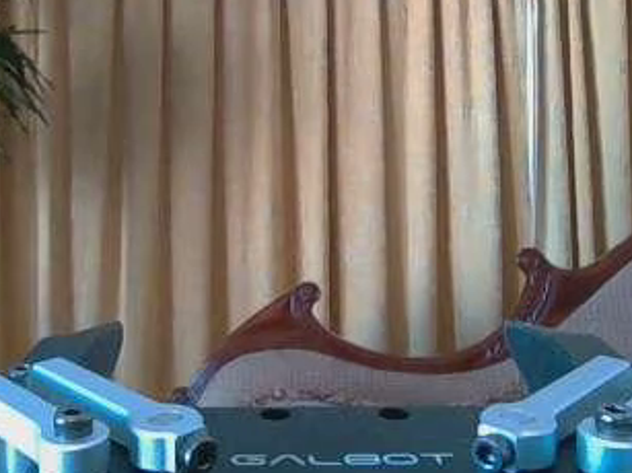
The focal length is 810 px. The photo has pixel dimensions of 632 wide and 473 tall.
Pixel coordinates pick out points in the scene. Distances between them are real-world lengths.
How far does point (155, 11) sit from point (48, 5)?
0.36 meters

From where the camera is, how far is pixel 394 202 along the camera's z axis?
258.6cm

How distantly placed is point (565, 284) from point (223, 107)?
1.18 metres

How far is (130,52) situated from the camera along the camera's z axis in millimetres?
2566

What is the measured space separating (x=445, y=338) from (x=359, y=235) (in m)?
0.42

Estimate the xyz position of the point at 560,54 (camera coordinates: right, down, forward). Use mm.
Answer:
(777, -581, 2568)

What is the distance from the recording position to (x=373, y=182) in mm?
2561

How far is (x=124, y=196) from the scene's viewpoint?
2.59m

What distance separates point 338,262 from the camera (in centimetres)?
259.2

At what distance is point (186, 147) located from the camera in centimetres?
258.2

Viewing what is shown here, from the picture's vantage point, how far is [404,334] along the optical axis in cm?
260.7

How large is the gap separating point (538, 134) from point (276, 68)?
2.789ft

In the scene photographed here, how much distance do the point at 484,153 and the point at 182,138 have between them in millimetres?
958

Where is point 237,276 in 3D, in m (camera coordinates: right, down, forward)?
(-0.252, 0.125, 2.610)

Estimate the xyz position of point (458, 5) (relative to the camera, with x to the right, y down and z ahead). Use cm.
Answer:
(45.4, -74.2, 255.7)

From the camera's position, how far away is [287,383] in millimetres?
1927

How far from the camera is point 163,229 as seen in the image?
260.5 cm

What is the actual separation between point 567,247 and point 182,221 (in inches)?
47.70
